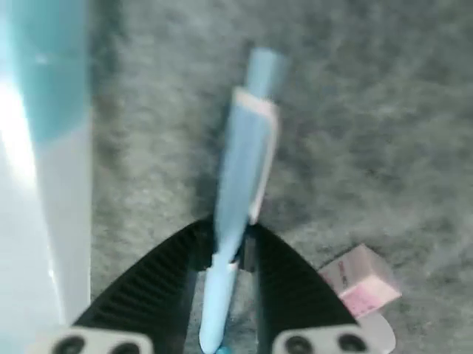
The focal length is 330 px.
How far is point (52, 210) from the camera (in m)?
0.119
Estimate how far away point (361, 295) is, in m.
0.116
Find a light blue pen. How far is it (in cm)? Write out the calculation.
Location: (244, 147)
Opposite edges: (216, 197), (261, 204)
Apparent span = sqrt((261 - 216)^2 + (204 - 197)^2) = 46 px
Real span ≈ 1.5 cm
Depth = focal length * real span / apparent span = 330 * 1.5 / 46 = 10.8 cm
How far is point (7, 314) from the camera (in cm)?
15.8
